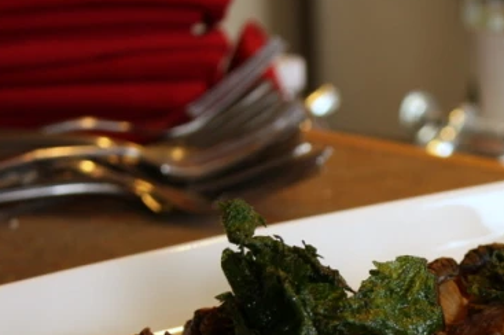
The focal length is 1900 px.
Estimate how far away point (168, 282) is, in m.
0.669
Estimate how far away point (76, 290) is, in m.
0.656
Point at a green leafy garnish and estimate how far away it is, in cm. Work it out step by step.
Position in the image: (305, 306)
Opposite edges: (217, 315), (437, 298)
Size in the image = sqrt((437 - 217)**2 + (315 - 298)**2) = 221 px
Physical size ~ 6.5 cm
Distance = focal length * physical size / size in the image = 1900 * 6.5 / 221 = 55.9 cm
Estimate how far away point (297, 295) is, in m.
0.545
